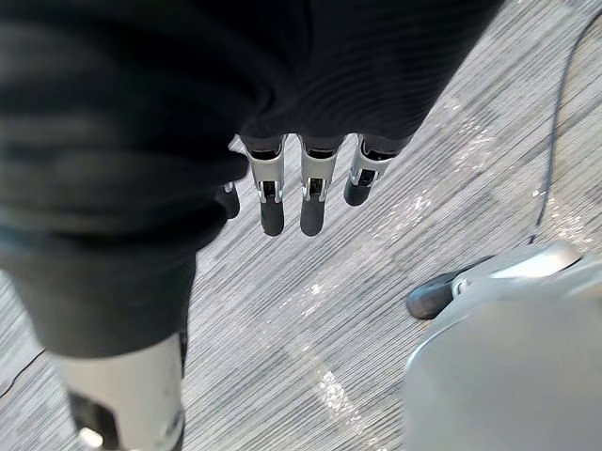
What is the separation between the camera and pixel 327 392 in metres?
0.553

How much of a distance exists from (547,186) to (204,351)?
0.753 m

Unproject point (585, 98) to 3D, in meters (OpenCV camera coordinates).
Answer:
(0.498, -0.238, 0.469)

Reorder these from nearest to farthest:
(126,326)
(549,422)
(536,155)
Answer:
(126,326) → (549,422) → (536,155)

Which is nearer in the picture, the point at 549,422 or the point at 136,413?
the point at 136,413

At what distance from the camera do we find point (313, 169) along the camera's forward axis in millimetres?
133

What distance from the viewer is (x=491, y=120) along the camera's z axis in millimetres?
504

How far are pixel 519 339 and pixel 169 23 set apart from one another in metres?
0.229

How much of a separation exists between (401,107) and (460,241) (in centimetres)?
51.0

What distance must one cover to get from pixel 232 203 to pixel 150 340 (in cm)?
7.9

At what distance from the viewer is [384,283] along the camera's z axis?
0.531 m

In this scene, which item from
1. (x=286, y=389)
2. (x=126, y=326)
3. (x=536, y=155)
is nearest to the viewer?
(x=126, y=326)

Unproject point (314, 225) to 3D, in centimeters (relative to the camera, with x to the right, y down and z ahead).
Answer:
(1.3, -0.8, 17.5)

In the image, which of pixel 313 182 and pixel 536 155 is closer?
pixel 313 182

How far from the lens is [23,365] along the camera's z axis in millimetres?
832

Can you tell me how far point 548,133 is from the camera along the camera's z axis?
47.3cm

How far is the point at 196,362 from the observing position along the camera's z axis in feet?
2.180

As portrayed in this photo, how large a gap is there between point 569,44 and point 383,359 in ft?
2.110

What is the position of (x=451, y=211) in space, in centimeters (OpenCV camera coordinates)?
(28.3, -4.6, 50.9)

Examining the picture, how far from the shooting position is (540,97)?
482mm

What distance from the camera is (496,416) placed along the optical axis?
0.534ft

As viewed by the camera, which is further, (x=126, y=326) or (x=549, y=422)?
(x=549, y=422)

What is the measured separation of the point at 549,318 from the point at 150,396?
216 mm
